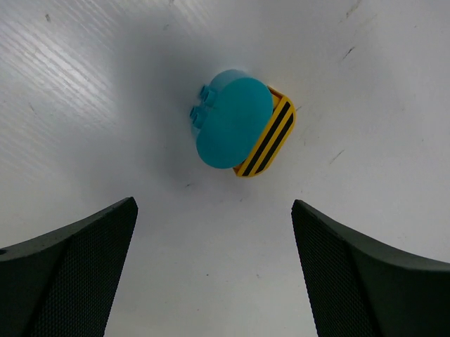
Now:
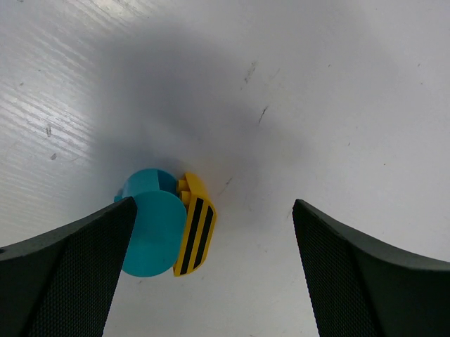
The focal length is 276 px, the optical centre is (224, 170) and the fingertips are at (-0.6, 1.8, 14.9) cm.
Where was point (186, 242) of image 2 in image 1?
[260, 143]
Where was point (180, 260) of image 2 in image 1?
[248, 160]
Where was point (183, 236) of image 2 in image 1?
[260, 136]
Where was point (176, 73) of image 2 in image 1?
out of view
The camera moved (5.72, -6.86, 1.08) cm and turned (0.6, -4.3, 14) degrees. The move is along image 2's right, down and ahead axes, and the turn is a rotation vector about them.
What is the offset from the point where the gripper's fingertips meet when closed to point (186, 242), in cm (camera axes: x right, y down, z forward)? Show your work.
Same point in image 1: (260, 143)
Lens distortion: small
Without the rotation = (260, 143) rotated by (-0.6, 4.3, -14) degrees = (274, 135)
Disparity in y = 135 - 242 = -107 px
Pixels from centre = 135 - 170 = -35 px
Depth = (focal length * move down - pixels from centre * move ahead) / disparity = (276 * (-6.86) - (-35) * 1.08) / (-107) = (-1893.36 - (-37.8)) / (-107) = -1855.56 / (-107) = 17.3 cm
Right of the camera = (x - centre x) * depth / focal length = (186 - 224) * 17.3 / 276 = -2.4 cm
Down from the camera = (y - centre y) * depth / focal length = (242 - 170) * 17.3 / 276 = 4.5 cm
From the fingertips = (right, down, depth) - fingertips = (-2.4, 4.5, 17.3) - (-0.6, 1.8, 14.9) = (-1.8, 2.7, 2.4) cm
Between the fingers? no
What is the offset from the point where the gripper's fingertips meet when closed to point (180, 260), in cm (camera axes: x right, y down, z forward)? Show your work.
Same point in image 1: (248, 160)
Lens distortion: small
Without the rotation = (248, 160) rotated by (-0.6, 4.3, -14) degrees = (266, 155)
Disparity in y = 155 - 260 = -105 px
Pixels from centre = 155 - 170 = -15 px
Depth = (focal length * move down - pixels from centre * move ahead) / disparity = (276 * (-6.86) - (-15) * 1.08) / (-105) = (-1893.36 - (-16.2)) / (-105) = -1877.16 / (-105) = 17.9 cm
Right of the camera = (x - centre x) * depth / focal length = (180 - 224) * 17.9 / 276 = -2.9 cm
Down from the camera = (y - centre y) * depth / focal length = (260 - 170) * 17.9 / 276 = 5.8 cm
From the fingertips = (right, down, depth) - fingertips = (-2.9, 5.8, 17.9) - (-0.6, 1.8, 14.9) = (-2.3, 4.0, 3.0) cm
Between the fingers? no
